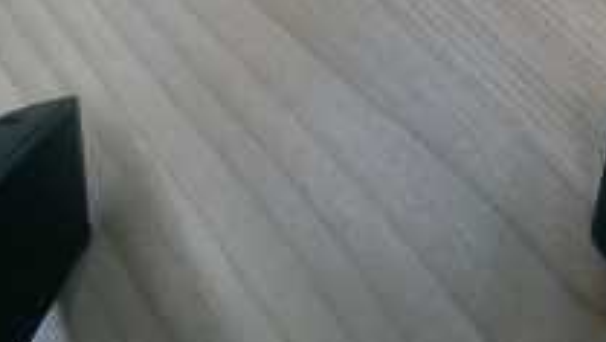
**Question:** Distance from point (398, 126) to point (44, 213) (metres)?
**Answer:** My estimate is 0.060 m.

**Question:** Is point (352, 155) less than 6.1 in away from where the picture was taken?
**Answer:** yes

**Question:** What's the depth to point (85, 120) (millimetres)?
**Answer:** Depth: 109 mm.

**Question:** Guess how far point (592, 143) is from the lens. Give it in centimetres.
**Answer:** About 11.1 cm.

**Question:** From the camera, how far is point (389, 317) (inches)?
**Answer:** The camera is 3.9 in from point (389, 317).

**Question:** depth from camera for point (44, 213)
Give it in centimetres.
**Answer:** 7.6 cm.

